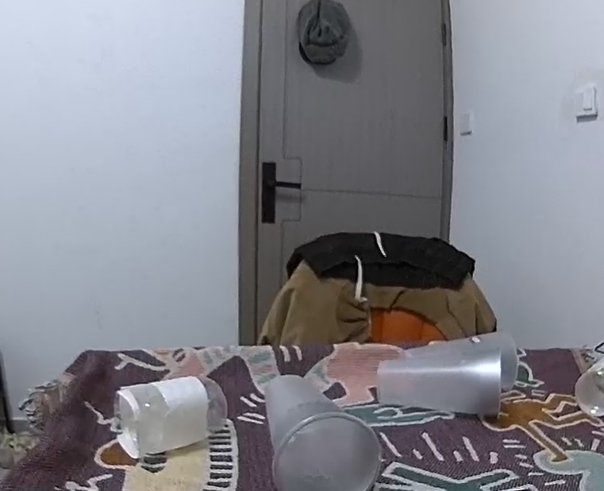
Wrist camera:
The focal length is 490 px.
1. Would you say the spot at pixel (282,174) lies more than 0.9 m from where the camera is? Return a boolean.
True
2. Would you say the spot at pixel (397,35) is behind the spot at pixel (359,382), depth-wise, from the camera's view? Return a boolean.
True
3. Depth-wise, the spot at pixel (74,69) or the spot at pixel (277,350): which comes first? Answer in a sentence.
That's the spot at pixel (277,350).
4. please estimate depth for the spot at pixel (595,216)
A rough figure will do. Tell me briefly.
1.2 m from the camera.
5. Need depth of the spot at pixel (232,9) from the camera. A rough figure will do. Tell me briefly.
1.8 m or so.
6. Distance, the spot at pixel (277,350) to the spot at pixel (595,216)? A rough figure will do. Tell me briefly.
Close to 1.0 m.
7. How far would I have to move to get from the spot at pixel (74,69) to the spot at pixel (397,35) in a straight line? A rough figure will do. Tell me briefly.
approx 1.3 m
